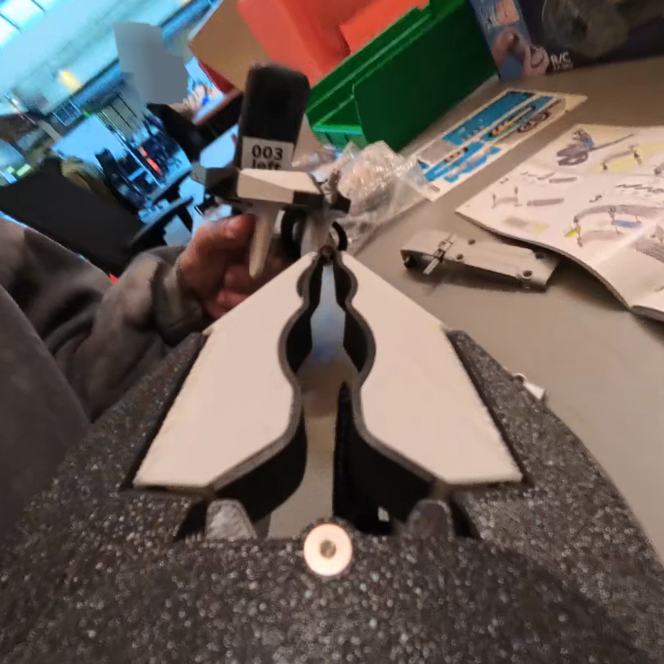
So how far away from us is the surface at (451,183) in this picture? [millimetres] 381 mm
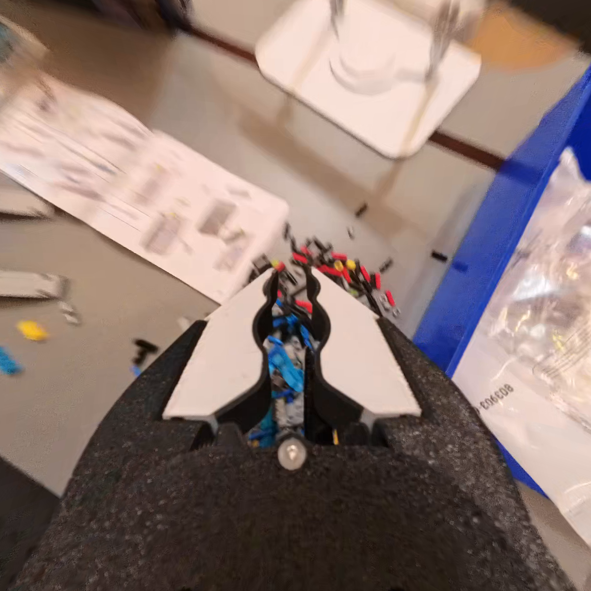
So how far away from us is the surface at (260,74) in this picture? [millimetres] 298 mm
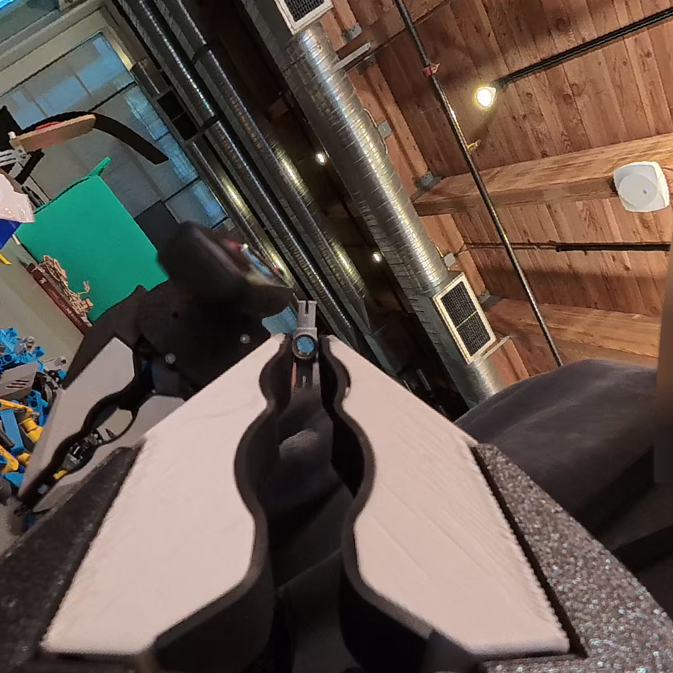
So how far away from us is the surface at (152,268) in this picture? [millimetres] 1454 mm
